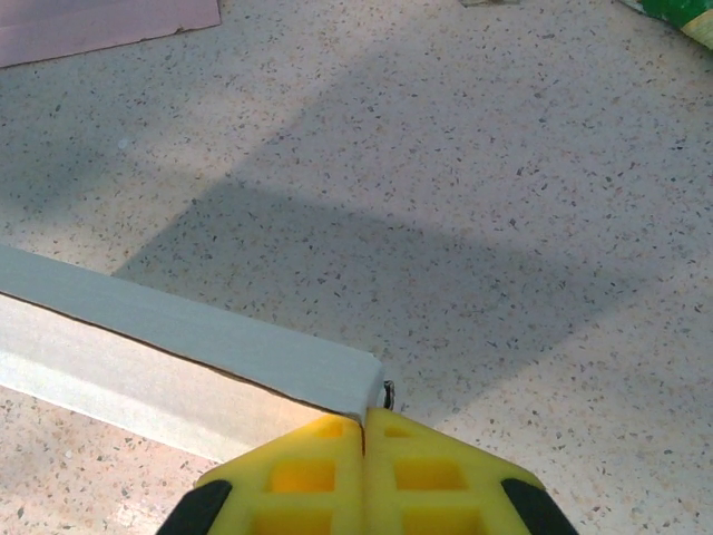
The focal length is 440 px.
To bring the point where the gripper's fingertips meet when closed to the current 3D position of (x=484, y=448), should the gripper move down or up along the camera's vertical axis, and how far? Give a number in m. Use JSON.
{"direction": "down", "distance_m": 0.051}

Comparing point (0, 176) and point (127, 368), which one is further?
point (0, 176)

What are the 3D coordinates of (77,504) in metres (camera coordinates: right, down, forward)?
(-0.148, 0.122, 0.227)

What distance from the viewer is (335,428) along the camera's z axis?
0.267 feet

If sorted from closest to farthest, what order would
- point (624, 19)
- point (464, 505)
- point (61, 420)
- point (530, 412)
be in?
point (464, 505) < point (530, 412) < point (61, 420) < point (624, 19)

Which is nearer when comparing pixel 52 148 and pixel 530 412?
pixel 530 412

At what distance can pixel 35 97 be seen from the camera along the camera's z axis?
0.310 m

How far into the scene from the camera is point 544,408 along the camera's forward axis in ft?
0.696

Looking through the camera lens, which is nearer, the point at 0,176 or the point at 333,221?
the point at 333,221

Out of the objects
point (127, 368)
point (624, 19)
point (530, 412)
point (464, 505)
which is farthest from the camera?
point (624, 19)

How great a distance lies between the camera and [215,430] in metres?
0.103

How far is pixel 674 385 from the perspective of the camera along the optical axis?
20.8cm

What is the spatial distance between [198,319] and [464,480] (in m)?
0.071

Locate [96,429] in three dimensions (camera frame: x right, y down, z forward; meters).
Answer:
(-0.144, 0.087, 0.237)

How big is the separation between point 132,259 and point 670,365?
0.299 m

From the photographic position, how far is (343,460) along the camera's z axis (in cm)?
6.9

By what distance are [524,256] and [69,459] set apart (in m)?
0.270

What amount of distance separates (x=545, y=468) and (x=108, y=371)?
0.629 feet

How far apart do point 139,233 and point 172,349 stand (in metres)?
0.201

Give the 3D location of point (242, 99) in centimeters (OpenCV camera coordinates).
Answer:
(-7.6, -11.4, 28.7)

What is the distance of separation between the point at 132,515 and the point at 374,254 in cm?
18.6

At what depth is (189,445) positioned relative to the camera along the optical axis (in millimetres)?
113

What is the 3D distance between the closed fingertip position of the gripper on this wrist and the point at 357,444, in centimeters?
2.0

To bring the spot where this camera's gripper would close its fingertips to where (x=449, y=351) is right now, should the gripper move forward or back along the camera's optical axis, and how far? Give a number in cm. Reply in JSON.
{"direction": "forward", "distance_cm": 13.2}

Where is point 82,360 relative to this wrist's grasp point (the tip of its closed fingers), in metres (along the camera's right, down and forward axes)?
(-0.071, -0.012, 0.016)

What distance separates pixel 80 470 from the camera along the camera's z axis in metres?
0.232

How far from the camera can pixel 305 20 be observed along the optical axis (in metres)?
0.299
